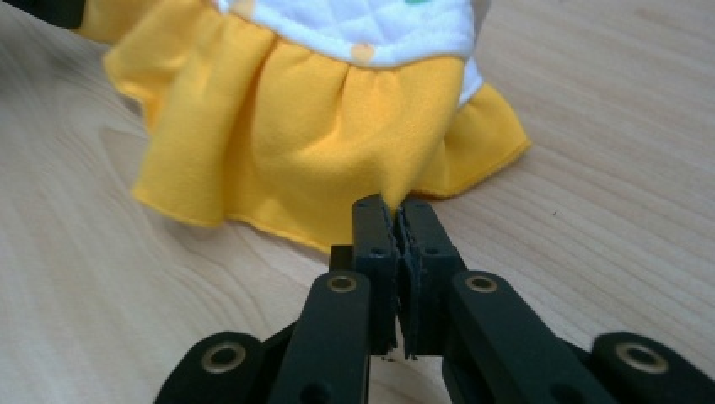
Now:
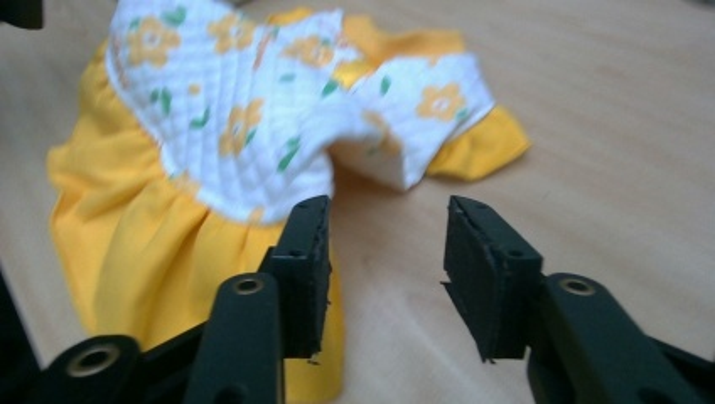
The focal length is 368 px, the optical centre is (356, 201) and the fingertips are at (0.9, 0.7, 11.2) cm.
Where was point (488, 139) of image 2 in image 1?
[470, 135]
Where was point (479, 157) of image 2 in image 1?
[458, 161]
